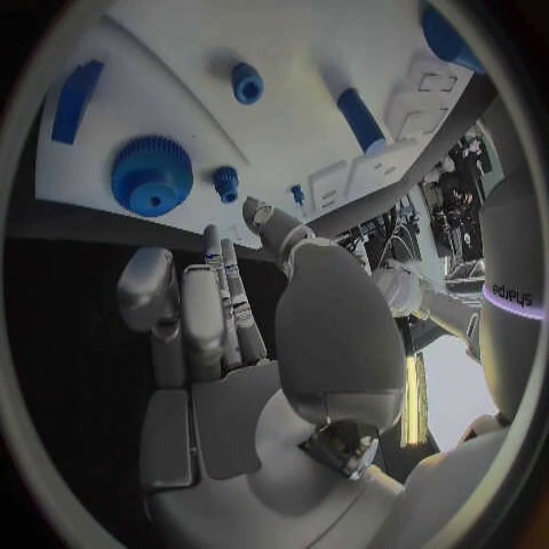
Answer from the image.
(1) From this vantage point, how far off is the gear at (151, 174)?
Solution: It's 3 inches away.
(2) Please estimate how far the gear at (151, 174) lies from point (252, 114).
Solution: I'd say 3 inches.
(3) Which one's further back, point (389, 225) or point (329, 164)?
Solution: point (389, 225)
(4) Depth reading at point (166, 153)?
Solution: Roughly 3 inches.
